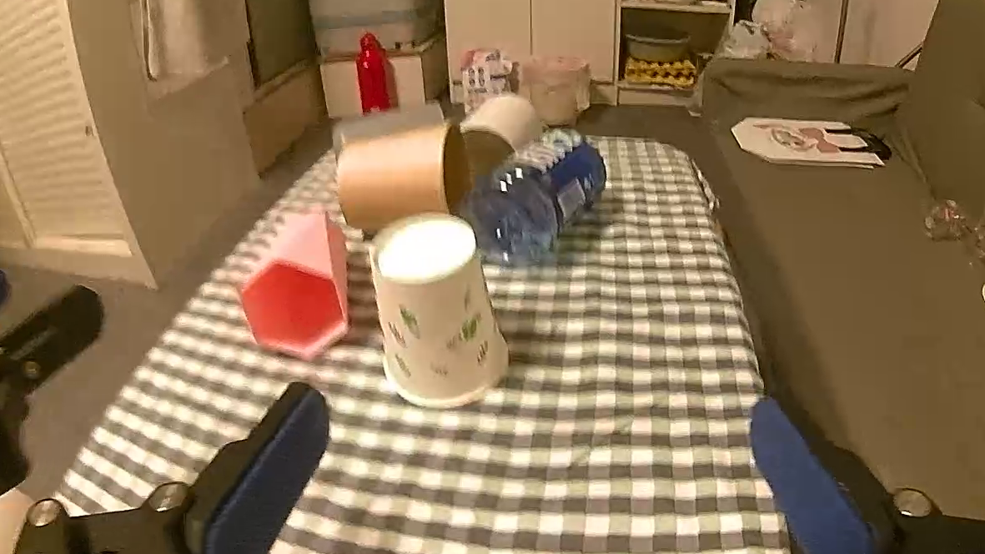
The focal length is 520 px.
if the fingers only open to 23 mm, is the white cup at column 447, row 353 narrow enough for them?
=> No
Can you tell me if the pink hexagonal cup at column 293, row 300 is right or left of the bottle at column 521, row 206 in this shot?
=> Left
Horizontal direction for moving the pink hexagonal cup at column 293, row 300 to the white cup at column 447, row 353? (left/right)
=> Right
